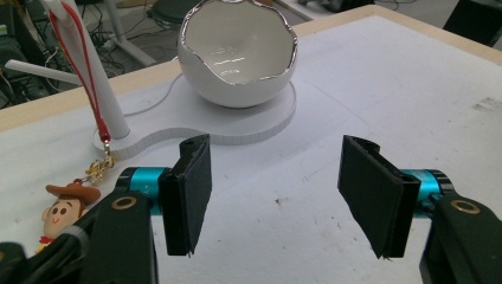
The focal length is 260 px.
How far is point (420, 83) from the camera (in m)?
0.393
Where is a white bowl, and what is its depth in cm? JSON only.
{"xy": [237, 43], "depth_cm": 34.1}
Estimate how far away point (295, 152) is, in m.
0.288
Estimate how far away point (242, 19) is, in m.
0.319
